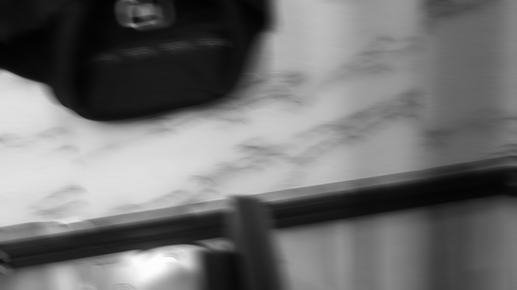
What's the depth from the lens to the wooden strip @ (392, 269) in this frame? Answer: Looks like 680 mm.
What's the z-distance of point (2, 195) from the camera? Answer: 569 mm from the camera.
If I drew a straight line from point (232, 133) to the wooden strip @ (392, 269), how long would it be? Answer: I'd say 218 mm.
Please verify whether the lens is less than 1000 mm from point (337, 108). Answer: yes
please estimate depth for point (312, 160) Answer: Point (312, 160) sits about 623 mm away.
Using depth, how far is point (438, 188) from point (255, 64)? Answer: They're about 210 mm apart.
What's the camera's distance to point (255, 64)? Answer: The depth is 586 mm.
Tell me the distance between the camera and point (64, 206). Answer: Its depth is about 584 mm.
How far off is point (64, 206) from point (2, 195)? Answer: It comes to 54 mm.
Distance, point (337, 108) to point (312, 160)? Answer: ~51 mm
